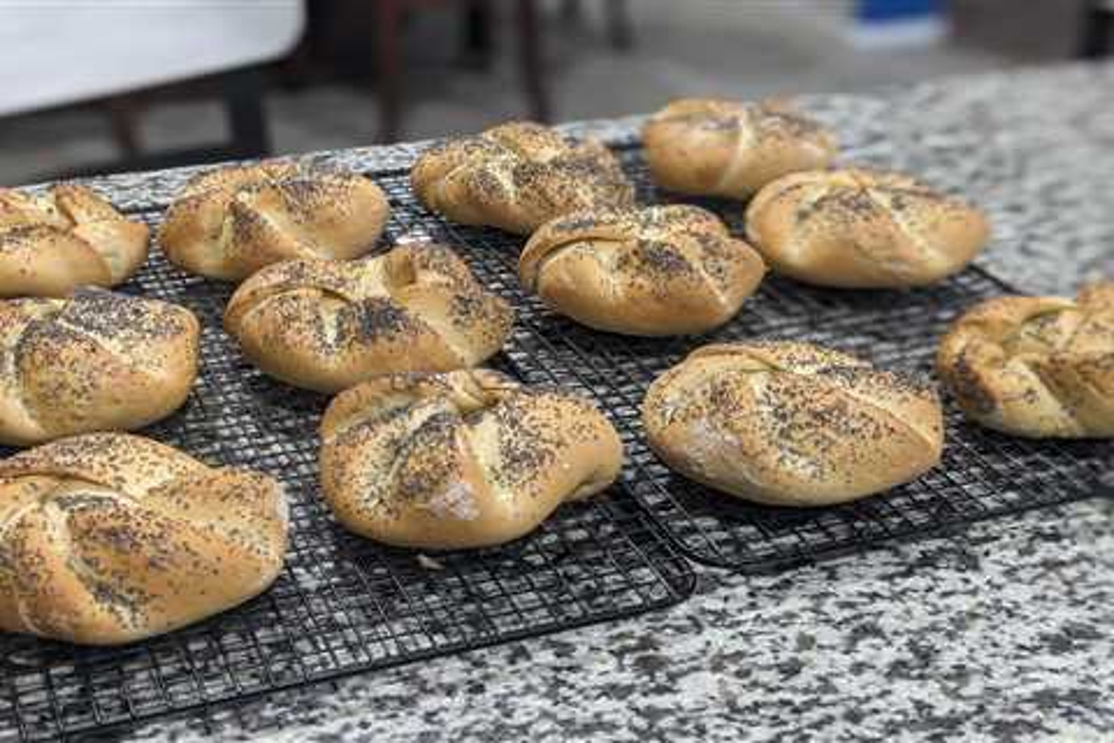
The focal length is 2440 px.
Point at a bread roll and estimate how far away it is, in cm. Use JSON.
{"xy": [460, 458], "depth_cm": 84.3}
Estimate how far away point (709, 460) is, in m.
0.877
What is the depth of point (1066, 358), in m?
0.933
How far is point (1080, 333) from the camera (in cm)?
95.4
